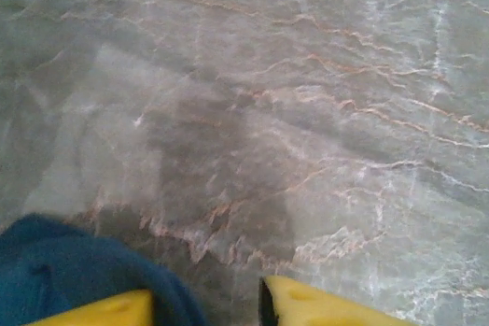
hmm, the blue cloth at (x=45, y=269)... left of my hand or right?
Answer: Left.
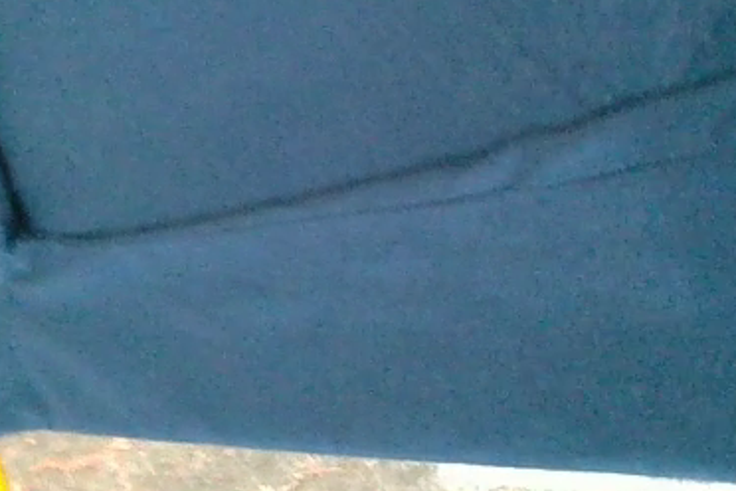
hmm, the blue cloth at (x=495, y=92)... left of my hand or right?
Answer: Right.
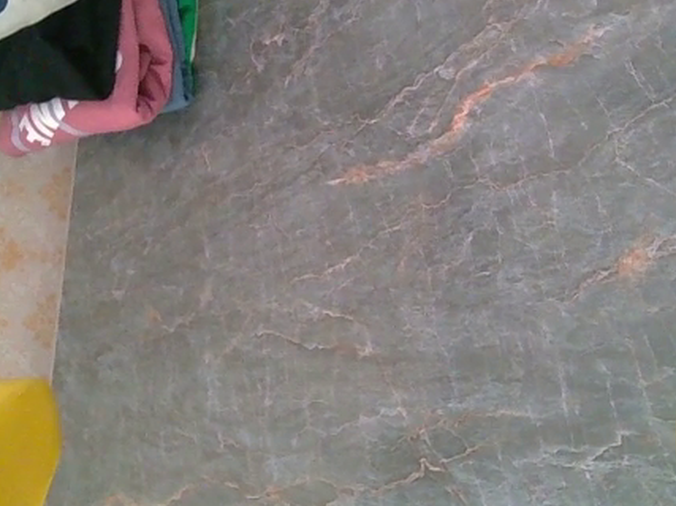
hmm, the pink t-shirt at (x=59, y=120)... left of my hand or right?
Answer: Left.
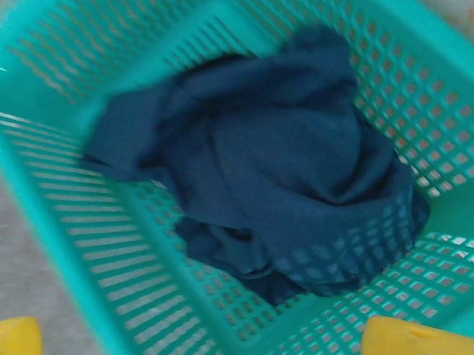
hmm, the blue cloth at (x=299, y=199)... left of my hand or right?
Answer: Right.
